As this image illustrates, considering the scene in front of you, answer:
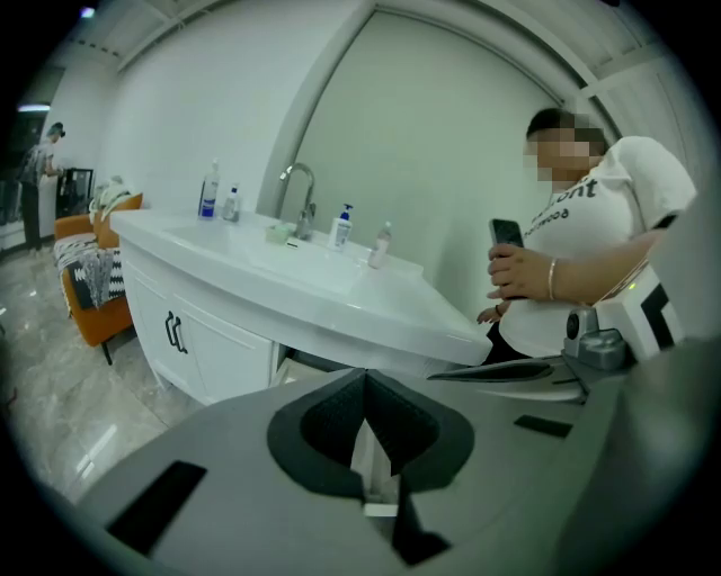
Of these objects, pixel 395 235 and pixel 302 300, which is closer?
pixel 302 300

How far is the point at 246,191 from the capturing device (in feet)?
1.975

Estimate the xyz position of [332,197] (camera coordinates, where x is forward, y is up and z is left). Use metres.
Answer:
(0.771, 0.437, 0.145)

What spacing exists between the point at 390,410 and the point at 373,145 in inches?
37.97

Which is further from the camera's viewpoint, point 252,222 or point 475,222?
point 475,222

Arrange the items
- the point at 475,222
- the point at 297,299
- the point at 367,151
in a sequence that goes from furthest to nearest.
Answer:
the point at 475,222
the point at 367,151
the point at 297,299

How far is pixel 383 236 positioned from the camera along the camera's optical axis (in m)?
0.582

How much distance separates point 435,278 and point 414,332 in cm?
74.9

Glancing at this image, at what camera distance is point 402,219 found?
0.799 m

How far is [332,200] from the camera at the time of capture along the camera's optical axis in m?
0.777

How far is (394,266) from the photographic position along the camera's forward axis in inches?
26.21

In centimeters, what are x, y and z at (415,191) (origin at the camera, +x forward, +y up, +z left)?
(75.2, 46.5, -25.8)

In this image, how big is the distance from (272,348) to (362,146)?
0.906m

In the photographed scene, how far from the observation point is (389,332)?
0.744 feet

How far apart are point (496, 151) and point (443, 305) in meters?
1.007

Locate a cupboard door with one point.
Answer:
(186,336)

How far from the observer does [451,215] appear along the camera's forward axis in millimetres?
781

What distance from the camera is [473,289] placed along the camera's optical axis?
90.6 cm
